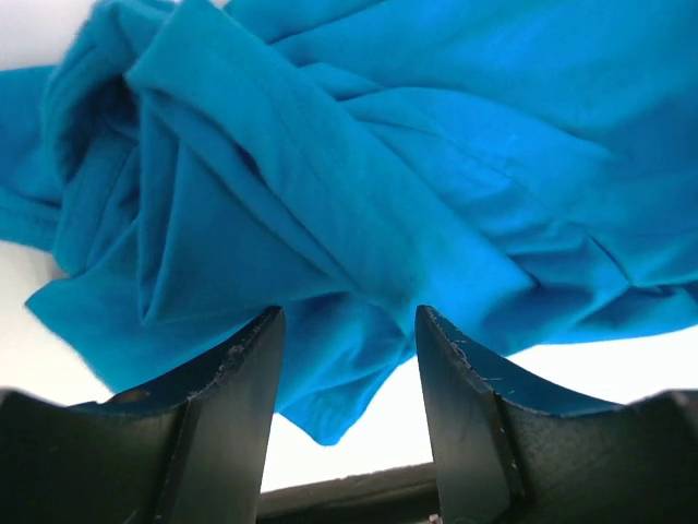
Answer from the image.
Q1. Farther one, the point at (320, 71) or the point at (232, 424)?
A1. point at (320, 71)

Q2. what is distance of the point at (495, 403) to the camera
(Unit: meters) A rough figure will do. Digits only.
A2. 0.07

Q3. Which is nearer in depth, the point at (361, 230) or the point at (590, 378)?
A3. point at (361, 230)

Q4. Checking: how far is the point at (69, 362) from my camera right now? (Unit: meters) A rough figure will do. Digits only.
A4. 0.16

Q5. camera to the point at (41, 312) distance pls
(Unit: meters) A rough figure will do. Digits only.
A5. 0.13

Q6. Any idea how far the point at (320, 71) is from the point at (495, 403)? (Unit: meters) A rough figure will do. Digits only.
A6. 0.12

Q7. how far is it the point at (41, 312) to the point at (69, 362)
(Unit: meters) A rough figure will do. Digits only.
A7. 0.04

